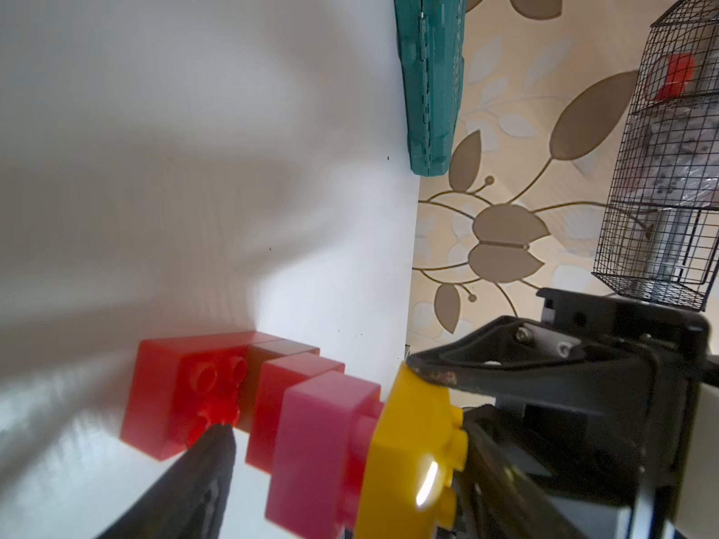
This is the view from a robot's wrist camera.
### The spot at (480, 160) is how far from the spot at (602, 449)? Report lengths in millimeters.
About 562 mm.

### Estimate the distance from the camera to the spot at (480, 160). Report lengths in millimeters.
Depth: 606 mm.

### Distance of the spot at (201, 464) from the lens? Report lengths in millimeters.
About 74 mm.

### Say the depth of the spot at (602, 449). Report lengths in millimeters.
133 mm.

### Tell me how far into the scene the spot at (599, 375) sits, measured from the camera. Report lengths in millimeters.
It's 121 mm away.

### Where along the depth axis is the spot at (487, 428), counting from the camera? Report lengths in millimeters.
That's 147 mm.

